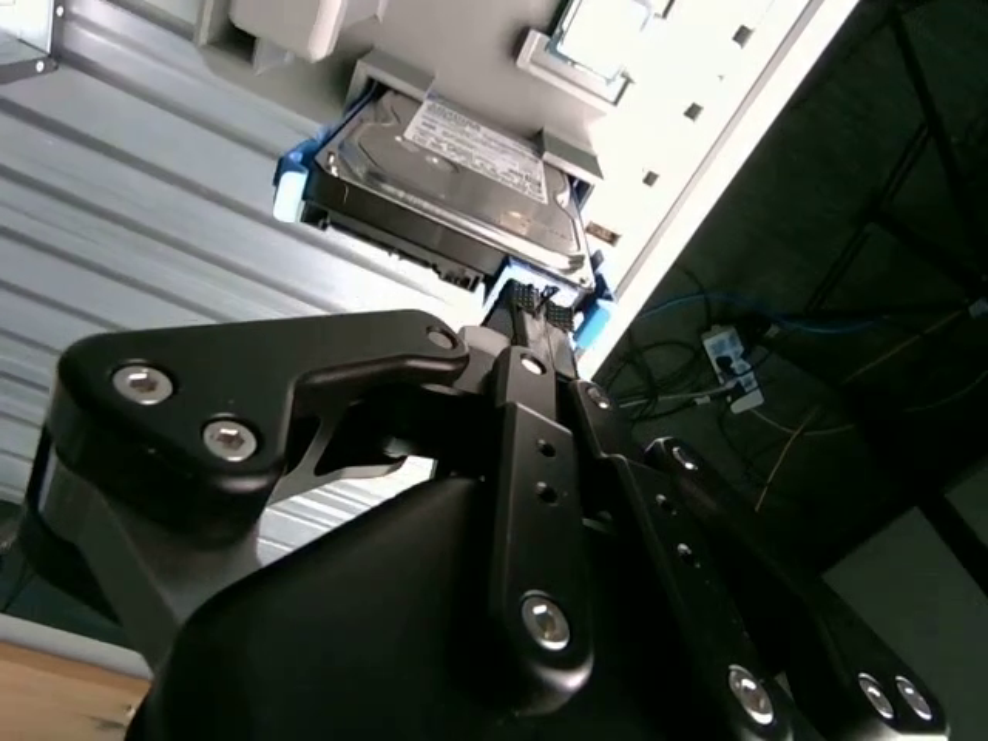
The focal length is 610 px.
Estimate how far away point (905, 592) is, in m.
1.386
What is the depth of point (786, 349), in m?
1.279
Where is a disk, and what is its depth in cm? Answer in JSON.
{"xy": [465, 162], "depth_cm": 23.4}
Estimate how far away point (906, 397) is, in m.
1.330
